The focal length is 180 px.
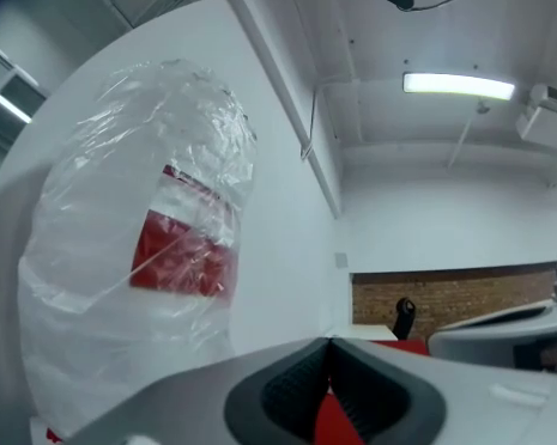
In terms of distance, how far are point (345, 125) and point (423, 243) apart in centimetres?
172.2

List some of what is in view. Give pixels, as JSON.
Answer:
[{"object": "bottle", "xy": [140, 266]}]

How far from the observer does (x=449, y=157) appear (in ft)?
5.856

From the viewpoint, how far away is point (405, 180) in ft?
6.814

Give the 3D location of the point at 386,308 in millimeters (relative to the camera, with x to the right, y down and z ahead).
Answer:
(1229, 994, 1692)

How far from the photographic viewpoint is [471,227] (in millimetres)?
1476

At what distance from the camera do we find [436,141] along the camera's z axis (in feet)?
5.582

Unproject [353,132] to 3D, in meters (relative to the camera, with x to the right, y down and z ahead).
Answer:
(0.876, -1.153, 2.023)

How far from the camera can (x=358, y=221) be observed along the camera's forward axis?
213.4cm

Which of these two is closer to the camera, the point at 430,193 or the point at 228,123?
the point at 228,123

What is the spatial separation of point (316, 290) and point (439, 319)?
1618 millimetres

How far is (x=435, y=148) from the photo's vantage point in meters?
1.786

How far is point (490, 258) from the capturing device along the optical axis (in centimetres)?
123.3

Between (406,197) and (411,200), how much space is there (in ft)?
0.234

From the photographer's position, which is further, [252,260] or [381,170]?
[381,170]

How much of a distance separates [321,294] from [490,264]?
7.233ft

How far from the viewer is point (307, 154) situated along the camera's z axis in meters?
1.228

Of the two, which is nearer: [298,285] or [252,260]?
[252,260]
